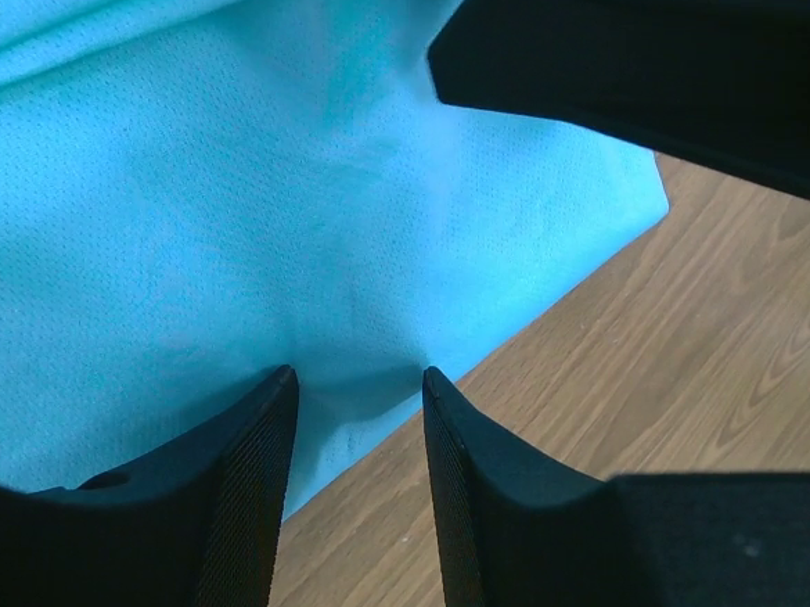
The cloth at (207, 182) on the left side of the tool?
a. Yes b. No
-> a
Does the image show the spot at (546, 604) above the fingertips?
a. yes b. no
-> b
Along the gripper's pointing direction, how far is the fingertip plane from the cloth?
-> 1.8cm.
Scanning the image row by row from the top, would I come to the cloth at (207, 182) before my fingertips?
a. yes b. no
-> a
